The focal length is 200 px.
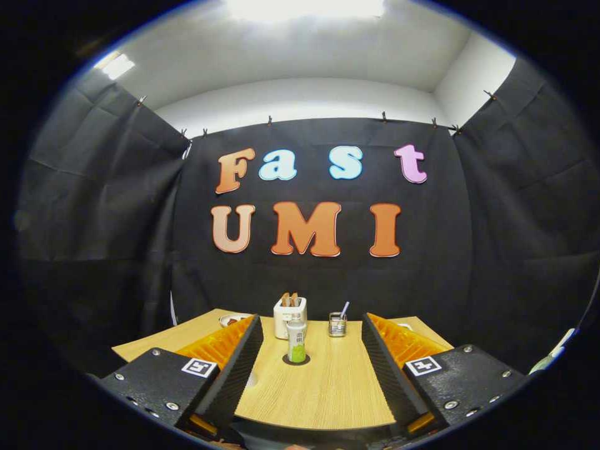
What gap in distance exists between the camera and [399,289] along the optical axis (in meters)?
0.84

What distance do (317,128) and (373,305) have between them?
1.12m

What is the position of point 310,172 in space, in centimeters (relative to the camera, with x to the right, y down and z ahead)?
(4.9, -30.2, 100.3)

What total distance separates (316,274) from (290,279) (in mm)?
130

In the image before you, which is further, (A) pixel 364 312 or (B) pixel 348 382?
(A) pixel 364 312

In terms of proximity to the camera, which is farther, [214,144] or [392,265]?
[214,144]

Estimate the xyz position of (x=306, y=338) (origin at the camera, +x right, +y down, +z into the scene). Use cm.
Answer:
(1.8, 48.9, 66.2)

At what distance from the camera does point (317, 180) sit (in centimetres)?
98.6

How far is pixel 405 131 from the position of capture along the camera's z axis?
37.63 inches

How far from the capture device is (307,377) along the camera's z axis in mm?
402

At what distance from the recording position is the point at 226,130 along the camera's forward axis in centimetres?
122.4

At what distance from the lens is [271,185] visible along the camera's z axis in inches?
40.86

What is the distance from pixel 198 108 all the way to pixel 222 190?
1.21 meters

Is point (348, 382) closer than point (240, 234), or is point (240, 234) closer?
point (348, 382)

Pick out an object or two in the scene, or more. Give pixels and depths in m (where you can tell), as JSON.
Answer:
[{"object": "dark round coaster", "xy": [305, 361], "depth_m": 0.491}, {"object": "white toaster-like box", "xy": [286, 312], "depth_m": 0.674}, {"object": "small clear cup", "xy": [337, 325]}, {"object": "wooden table", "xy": [323, 390]}, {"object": "small dish", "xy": [232, 319]}]

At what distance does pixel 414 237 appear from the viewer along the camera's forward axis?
85.3 cm

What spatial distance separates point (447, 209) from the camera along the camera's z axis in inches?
32.57

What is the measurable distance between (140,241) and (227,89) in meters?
1.70
